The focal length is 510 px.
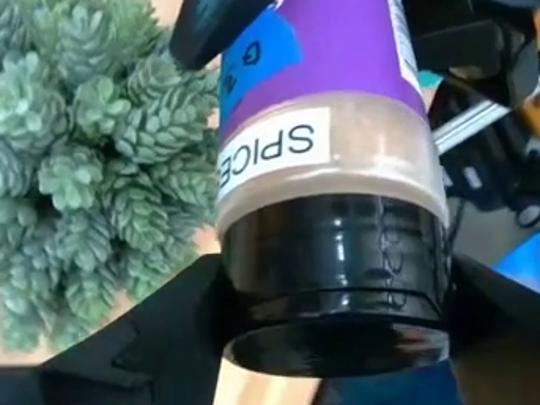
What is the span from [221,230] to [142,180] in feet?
0.281

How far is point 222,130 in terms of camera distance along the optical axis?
107mm

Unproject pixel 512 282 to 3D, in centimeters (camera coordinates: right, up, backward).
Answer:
(4.3, -1.4, -8.9)

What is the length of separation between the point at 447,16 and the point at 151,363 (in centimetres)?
13.5

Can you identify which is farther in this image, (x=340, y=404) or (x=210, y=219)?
(x=340, y=404)

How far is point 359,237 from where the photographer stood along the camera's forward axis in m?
0.084

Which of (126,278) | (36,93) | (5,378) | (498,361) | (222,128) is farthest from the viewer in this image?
(126,278)

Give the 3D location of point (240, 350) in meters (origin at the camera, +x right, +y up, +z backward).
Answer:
(-0.005, -0.027, -0.094)

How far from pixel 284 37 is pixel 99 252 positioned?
10.4 cm

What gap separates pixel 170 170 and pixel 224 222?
0.093m

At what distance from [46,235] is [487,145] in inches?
25.32

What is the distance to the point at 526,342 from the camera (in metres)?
0.071

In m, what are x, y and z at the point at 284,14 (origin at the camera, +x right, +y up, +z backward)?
(0.003, 0.039, -0.106)

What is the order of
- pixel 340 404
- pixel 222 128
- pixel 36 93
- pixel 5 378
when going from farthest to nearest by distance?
pixel 340 404, pixel 36 93, pixel 222 128, pixel 5 378

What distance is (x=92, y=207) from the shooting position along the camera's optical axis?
0.558 ft

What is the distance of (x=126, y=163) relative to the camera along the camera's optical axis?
0.573 feet

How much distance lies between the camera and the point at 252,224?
0.297 feet

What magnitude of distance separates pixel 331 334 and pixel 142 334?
32mm

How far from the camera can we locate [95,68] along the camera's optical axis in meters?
0.167

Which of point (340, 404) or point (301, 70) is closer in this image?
point (301, 70)

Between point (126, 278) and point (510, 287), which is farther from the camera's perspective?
point (126, 278)

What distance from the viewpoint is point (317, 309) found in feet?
0.264

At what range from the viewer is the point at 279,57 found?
0.330 feet
